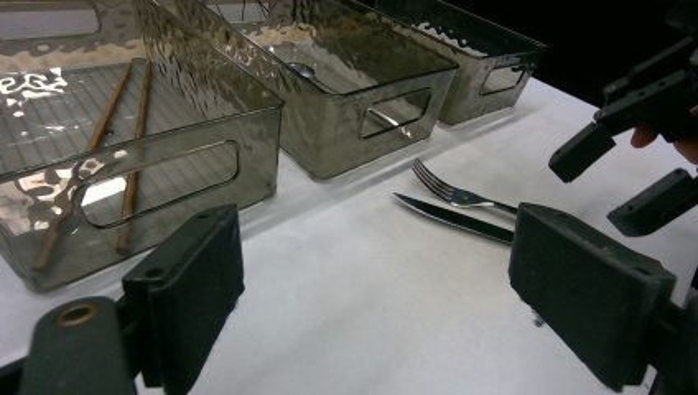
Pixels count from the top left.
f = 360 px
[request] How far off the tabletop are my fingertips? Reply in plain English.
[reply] To bring its tips level with the tabletop, the hand must descend 10.4 centimetres.
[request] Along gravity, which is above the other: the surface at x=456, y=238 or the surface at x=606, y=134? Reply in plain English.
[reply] The one that's higher is the surface at x=606, y=134.
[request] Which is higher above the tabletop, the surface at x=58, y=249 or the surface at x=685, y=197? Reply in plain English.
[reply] Of the surface at x=58, y=249 and the surface at x=685, y=197, the surface at x=685, y=197 is higher.
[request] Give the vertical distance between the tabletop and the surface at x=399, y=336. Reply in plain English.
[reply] Measured up from the tabletop, the surface at x=399, y=336 is at 0.0 centimetres.
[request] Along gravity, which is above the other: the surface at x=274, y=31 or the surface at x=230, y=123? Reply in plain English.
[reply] The one that's higher is the surface at x=230, y=123.
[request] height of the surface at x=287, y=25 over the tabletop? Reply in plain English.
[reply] The surface at x=287, y=25 is 2.6 centimetres above the tabletop.
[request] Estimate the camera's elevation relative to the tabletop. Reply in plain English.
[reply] The lens's height over the tabletop is 18.3 centimetres.
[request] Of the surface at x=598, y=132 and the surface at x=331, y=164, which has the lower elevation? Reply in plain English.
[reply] Of the surface at x=598, y=132 and the surface at x=331, y=164, the surface at x=331, y=164 is lower.
